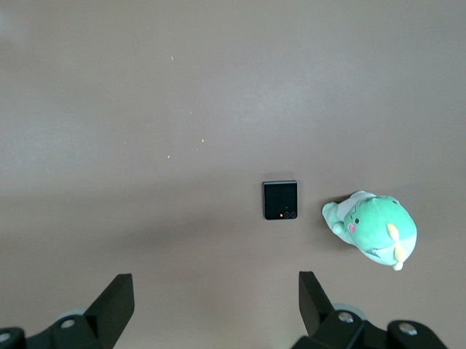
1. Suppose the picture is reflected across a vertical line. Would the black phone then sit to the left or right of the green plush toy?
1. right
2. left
1. right
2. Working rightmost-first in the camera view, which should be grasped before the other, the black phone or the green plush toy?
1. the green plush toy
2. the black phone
1. the green plush toy
